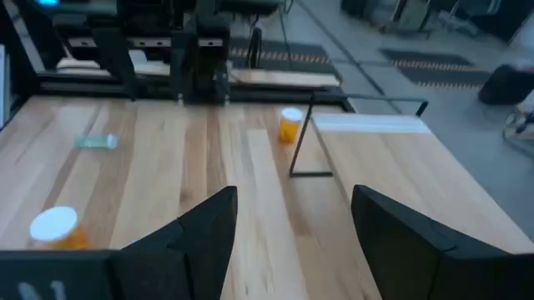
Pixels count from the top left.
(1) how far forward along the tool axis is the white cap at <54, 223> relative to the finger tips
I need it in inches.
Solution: Something like 6.4 inches.
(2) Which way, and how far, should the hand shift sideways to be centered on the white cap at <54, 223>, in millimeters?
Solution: About 262 millimeters left, I think.
